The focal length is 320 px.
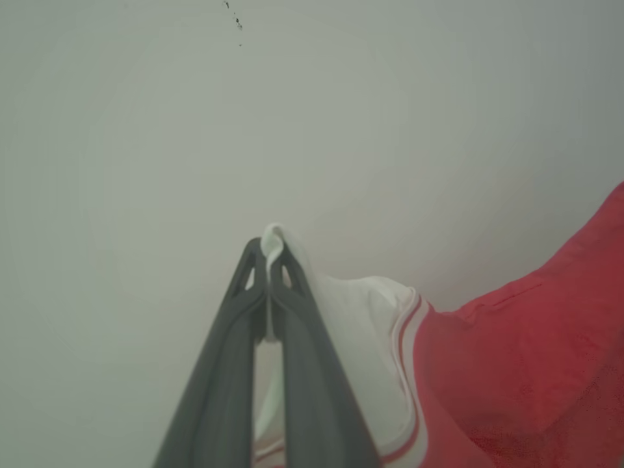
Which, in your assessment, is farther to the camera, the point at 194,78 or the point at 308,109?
the point at 308,109

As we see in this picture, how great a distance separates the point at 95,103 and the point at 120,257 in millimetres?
159

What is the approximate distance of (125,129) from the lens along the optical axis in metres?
0.304

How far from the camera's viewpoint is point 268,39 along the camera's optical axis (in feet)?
1.117

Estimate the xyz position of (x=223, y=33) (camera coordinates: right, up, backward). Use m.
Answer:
(-0.094, 0.214, -0.322)

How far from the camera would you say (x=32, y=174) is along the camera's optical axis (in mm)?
283

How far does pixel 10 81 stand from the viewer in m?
0.265

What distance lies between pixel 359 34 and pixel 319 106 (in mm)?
100

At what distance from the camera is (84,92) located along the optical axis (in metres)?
0.287

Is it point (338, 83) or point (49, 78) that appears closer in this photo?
point (49, 78)

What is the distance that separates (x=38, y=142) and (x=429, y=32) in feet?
1.500

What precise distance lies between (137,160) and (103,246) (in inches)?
3.83

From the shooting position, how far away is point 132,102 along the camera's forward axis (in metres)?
0.302

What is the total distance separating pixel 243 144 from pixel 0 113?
236 mm

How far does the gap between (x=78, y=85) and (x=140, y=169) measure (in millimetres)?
99

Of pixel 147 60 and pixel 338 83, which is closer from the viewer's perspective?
pixel 147 60

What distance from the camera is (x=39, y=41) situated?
0.877 feet

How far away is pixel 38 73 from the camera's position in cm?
27.1

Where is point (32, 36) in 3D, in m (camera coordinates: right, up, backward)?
(-0.266, 0.189, -0.265)

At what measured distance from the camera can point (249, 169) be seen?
1.165ft

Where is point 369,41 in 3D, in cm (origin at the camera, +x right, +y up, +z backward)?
(6.9, 23.1, -37.7)
